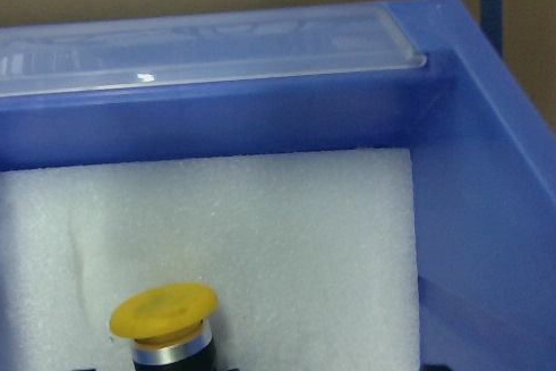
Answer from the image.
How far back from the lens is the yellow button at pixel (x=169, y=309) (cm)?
18.1

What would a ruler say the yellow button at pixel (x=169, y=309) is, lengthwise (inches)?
1.5

